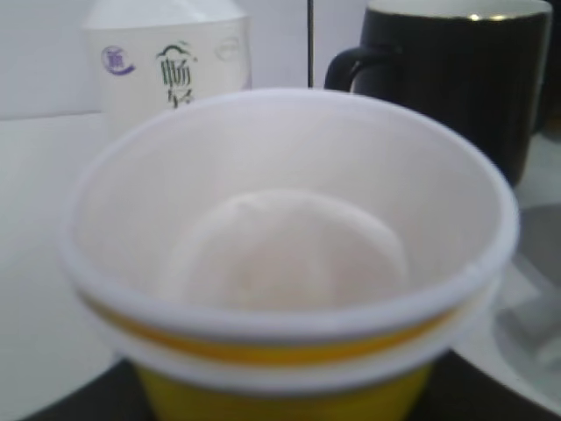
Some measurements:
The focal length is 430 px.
Measured from the camera, the closer of the spot at pixel (x=376, y=47) and the spot at pixel (x=192, y=185) is the spot at pixel (x=192, y=185).
Between the spot at pixel (x=550, y=133) and the spot at pixel (x=530, y=268), the more distant from the lens is the spot at pixel (x=550, y=133).
The estimated distance from the spot at pixel (x=511, y=24) to the spot at pixel (x=530, y=268) is 94 mm.
